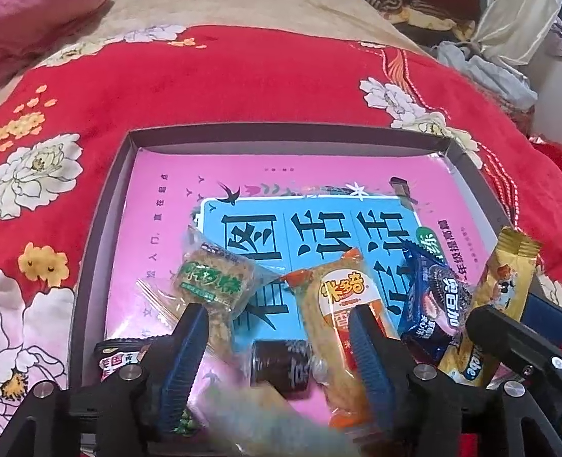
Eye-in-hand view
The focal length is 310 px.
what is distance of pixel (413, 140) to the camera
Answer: 27.0 cm
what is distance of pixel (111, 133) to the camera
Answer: 26.1 cm
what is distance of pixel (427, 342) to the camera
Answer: 15.4 cm
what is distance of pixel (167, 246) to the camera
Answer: 19.7 cm
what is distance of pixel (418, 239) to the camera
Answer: 22.4 cm
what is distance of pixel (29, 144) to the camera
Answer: 22.9 cm
